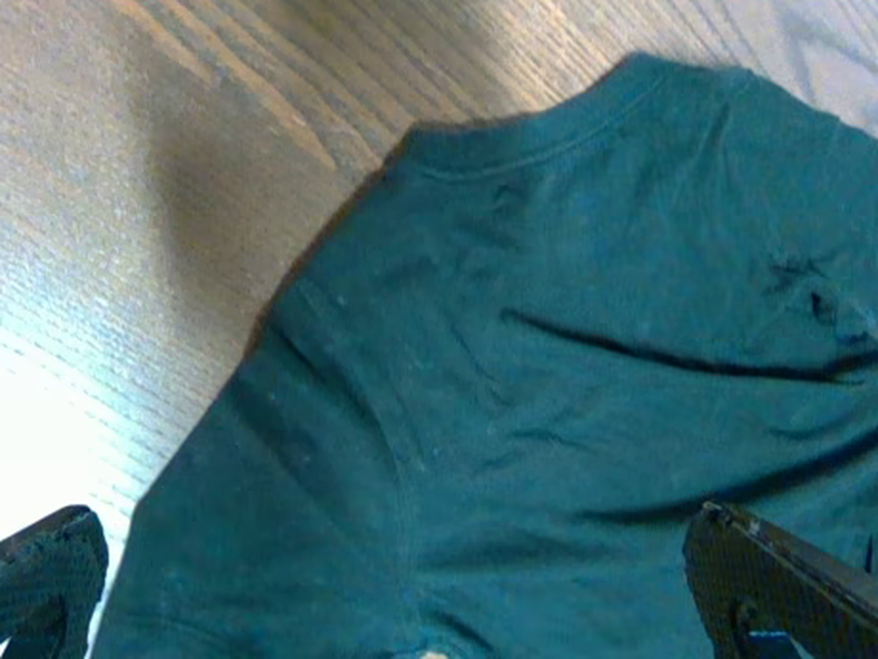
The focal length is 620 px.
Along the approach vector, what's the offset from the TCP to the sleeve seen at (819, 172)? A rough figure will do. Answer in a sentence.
The gripper's remaining advance to be level with the sleeve seen at (819, 172) is 34 cm.
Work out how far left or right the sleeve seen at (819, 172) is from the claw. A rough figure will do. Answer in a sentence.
Seen from the wrist camera, the sleeve seen at (819, 172) is offset from the fingertips by 28 cm to the right.
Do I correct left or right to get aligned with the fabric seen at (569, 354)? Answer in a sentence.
The side of the gripper that the fabric seen at (569, 354) is on is the right.
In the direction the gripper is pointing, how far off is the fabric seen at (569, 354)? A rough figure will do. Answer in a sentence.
Along the gripper's pointing direction, the fabric seen at (569, 354) lies ahead of the fingertips by 22 cm.
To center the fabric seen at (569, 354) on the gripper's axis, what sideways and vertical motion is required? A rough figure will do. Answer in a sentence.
The sideways and vertical offset from the gripper's axis to the fabric seen at (569, 354) is 9 cm to the right and 9 cm down.
